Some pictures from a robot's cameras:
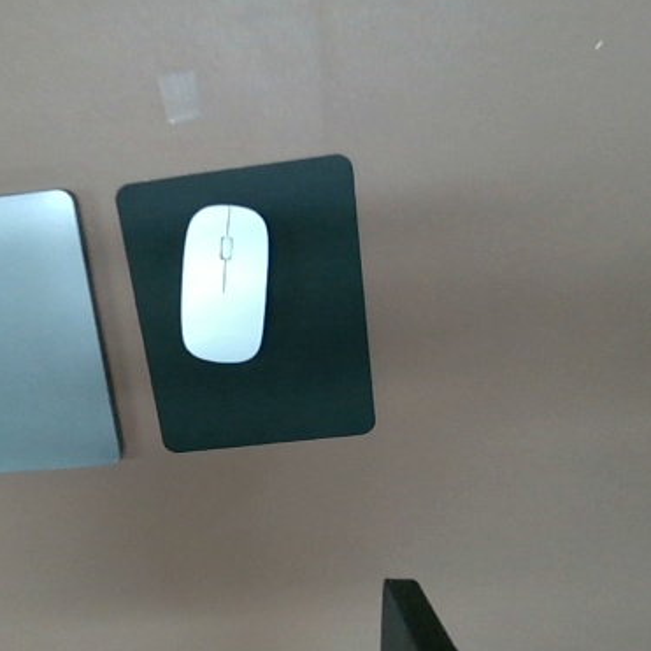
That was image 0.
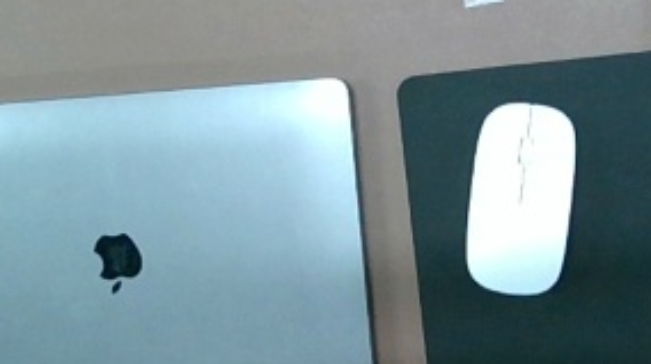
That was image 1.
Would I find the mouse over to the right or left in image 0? Left.
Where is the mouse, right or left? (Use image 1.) Right.
